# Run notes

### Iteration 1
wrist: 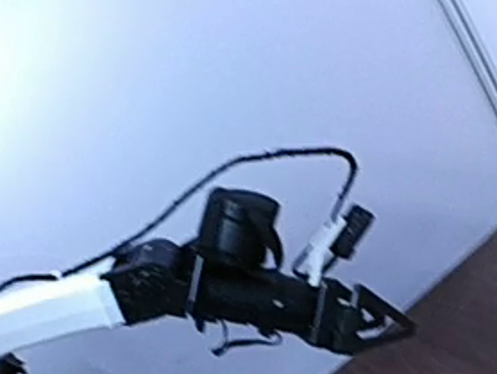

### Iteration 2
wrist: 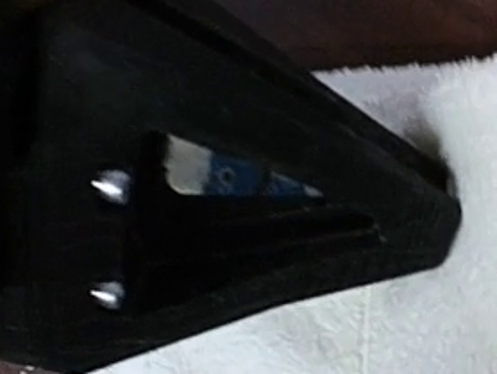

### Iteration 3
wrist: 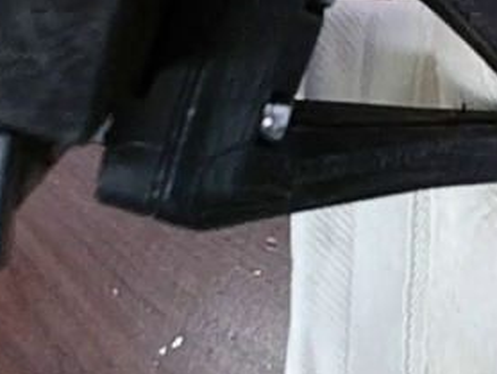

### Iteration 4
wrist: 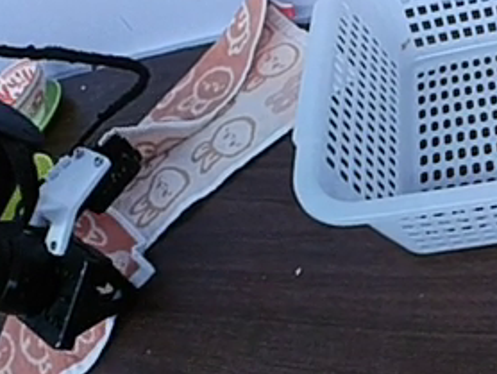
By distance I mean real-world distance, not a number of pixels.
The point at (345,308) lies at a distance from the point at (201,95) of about 29.7 centimetres.
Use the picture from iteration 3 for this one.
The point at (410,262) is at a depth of 13.7 centimetres.
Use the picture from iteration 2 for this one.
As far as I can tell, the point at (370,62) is 14.8 centimetres from the camera.
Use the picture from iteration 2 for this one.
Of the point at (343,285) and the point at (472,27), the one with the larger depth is the point at (472,27).
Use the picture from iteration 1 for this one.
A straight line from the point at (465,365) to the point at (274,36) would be 53.0 centimetres long.
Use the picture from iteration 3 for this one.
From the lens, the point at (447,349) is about 12.3 centimetres away.
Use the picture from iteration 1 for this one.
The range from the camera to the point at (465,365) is 71.1 centimetres.
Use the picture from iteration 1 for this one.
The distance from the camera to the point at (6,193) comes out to 77.3 centimetres.
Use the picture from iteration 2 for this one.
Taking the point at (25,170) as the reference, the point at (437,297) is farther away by 2.9 centimetres.
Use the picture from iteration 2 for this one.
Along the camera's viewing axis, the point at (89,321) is 10.2 centimetres out.
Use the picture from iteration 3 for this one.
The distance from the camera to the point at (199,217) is 8.9 centimetres.
